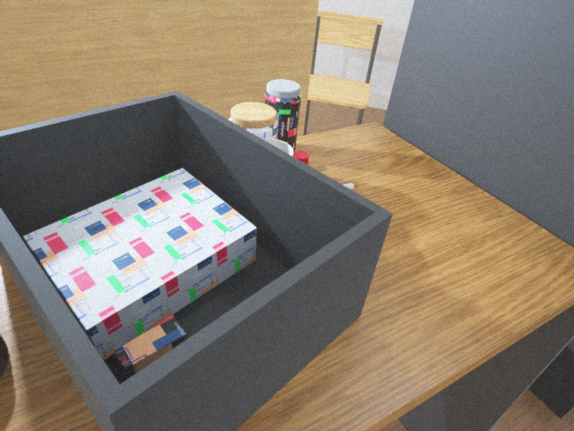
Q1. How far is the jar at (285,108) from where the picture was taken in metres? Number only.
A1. 0.741

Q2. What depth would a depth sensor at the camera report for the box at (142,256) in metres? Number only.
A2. 0.431

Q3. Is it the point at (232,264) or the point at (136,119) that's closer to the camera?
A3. point at (232,264)

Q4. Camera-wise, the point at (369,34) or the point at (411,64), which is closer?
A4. point at (411,64)

